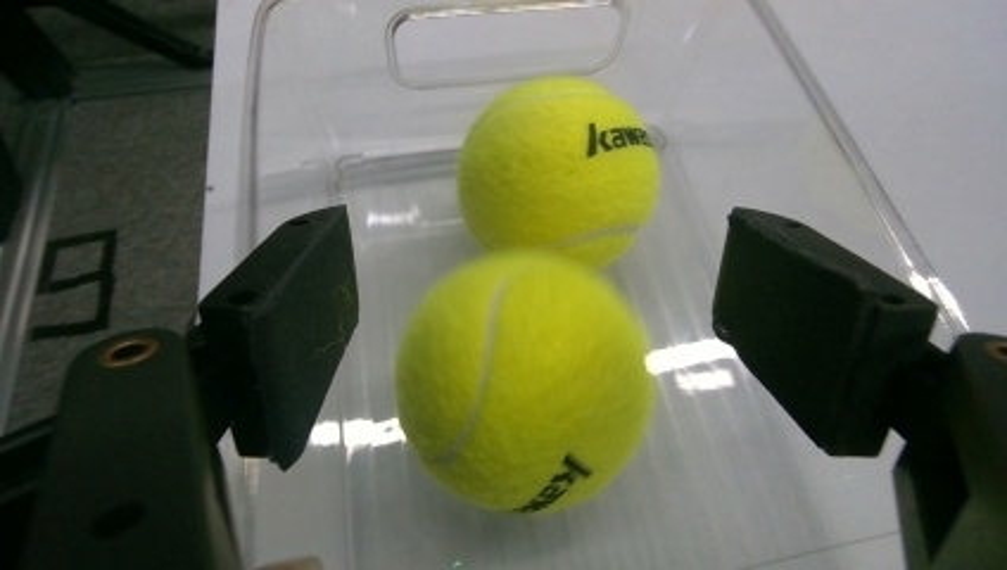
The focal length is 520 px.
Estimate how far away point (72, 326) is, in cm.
89.1
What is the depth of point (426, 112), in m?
0.232
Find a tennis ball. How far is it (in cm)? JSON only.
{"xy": [556, 160], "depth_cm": 14.2}
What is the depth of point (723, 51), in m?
0.227
